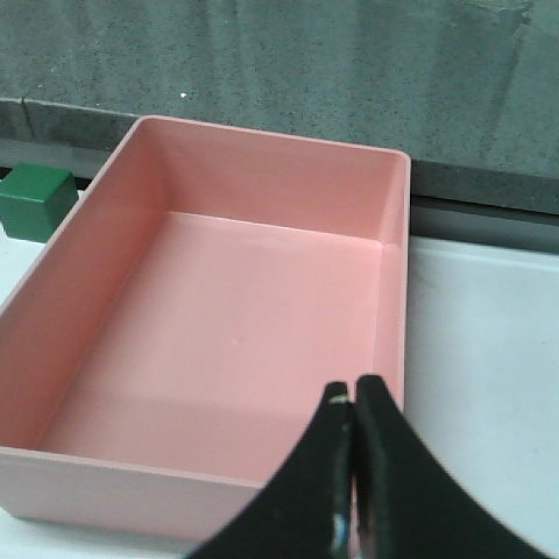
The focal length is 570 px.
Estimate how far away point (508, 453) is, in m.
0.419
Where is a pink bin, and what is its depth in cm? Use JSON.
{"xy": [395, 292], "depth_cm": 41.1}
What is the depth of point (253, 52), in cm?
64.1
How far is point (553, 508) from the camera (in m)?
0.393
